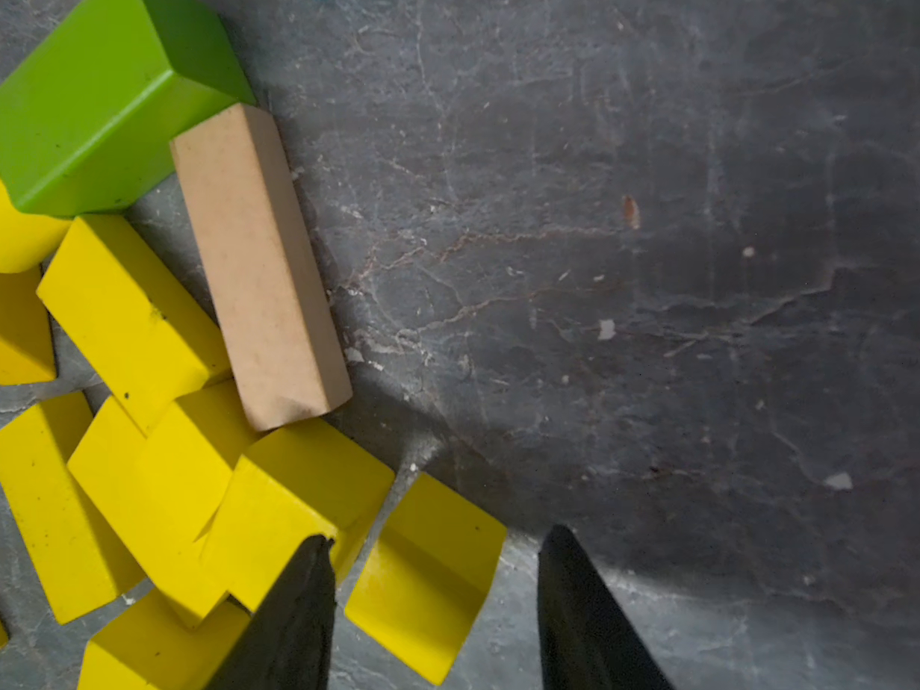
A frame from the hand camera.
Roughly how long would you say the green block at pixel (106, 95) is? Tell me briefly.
Probably 6.8 centimeters.
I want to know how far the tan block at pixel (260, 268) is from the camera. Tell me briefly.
Roughly 12.6 centimeters from the viewpoint.
